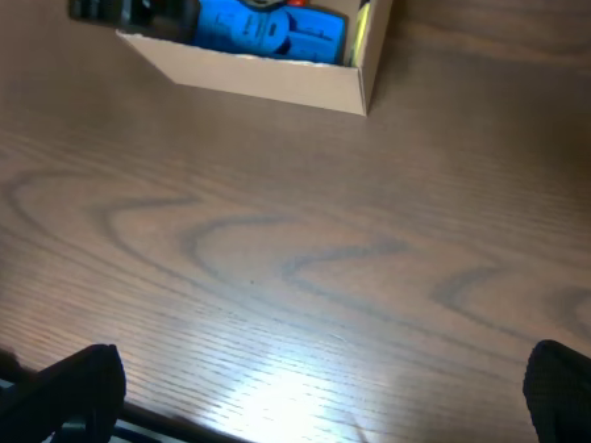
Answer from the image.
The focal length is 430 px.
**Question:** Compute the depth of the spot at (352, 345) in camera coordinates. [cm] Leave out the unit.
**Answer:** 36.8

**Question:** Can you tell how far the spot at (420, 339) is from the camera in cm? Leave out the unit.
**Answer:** 35.7

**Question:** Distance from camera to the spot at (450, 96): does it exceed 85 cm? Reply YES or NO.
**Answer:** NO

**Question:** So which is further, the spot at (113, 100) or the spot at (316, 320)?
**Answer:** spot at (113, 100)

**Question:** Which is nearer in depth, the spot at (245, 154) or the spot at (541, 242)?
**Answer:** spot at (541, 242)

